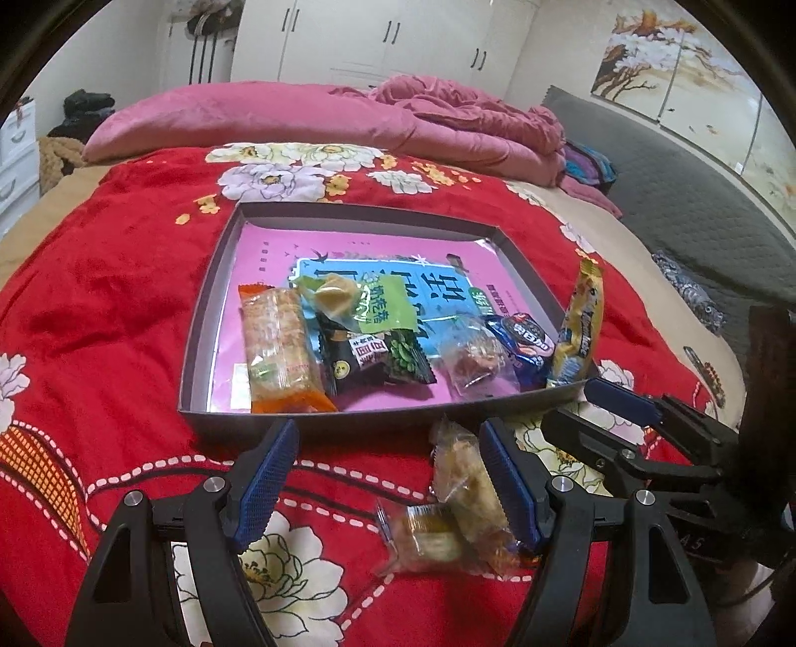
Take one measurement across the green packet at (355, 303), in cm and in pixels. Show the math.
Real size ≈ 7.4 cm
Opposite edges: (308, 302), (411, 305)
Apparent size = √((411 − 308)² + (305 − 302)²) = 103 px
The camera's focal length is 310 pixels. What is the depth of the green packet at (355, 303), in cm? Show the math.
Distance = focal length × real size / apparent size = 310 × 7.4 / 103 = 22.3 cm
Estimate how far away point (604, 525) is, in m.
0.058
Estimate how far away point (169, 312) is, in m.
0.187
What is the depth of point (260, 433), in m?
0.145
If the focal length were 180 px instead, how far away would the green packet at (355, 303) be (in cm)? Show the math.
Distance = focal length × real size / apparent size = 180 × 7.4 / 103 = 12.9 cm
